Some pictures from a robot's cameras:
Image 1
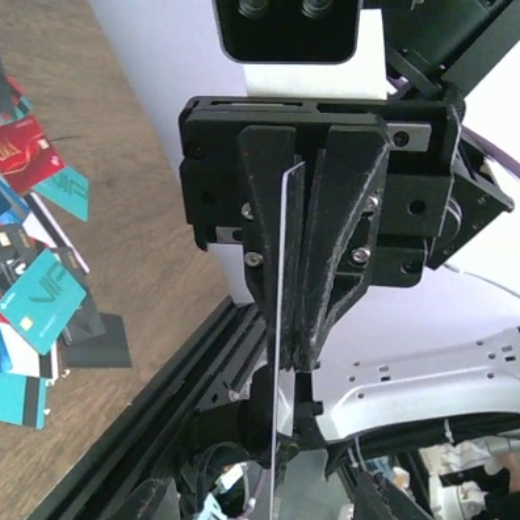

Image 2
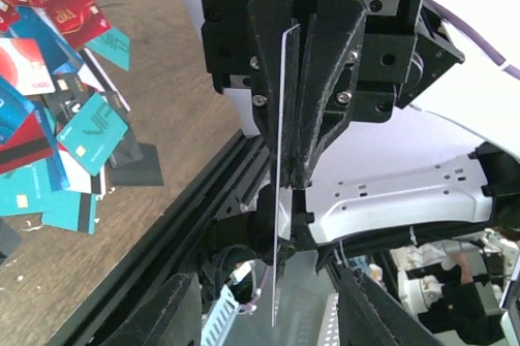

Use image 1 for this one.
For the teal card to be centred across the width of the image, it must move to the right.
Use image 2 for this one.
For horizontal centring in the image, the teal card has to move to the right.
